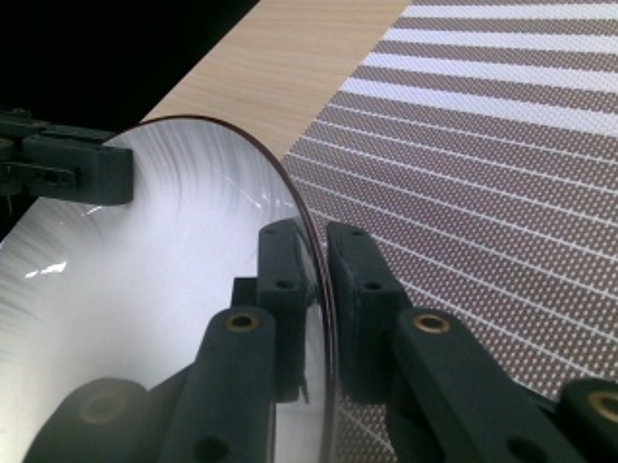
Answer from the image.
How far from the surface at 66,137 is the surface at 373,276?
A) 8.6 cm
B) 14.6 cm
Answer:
B
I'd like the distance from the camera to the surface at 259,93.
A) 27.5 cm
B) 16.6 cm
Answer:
A
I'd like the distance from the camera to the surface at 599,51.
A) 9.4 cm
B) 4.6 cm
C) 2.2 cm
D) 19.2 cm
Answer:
D
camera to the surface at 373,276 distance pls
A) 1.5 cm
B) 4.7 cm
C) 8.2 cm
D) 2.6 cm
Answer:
C
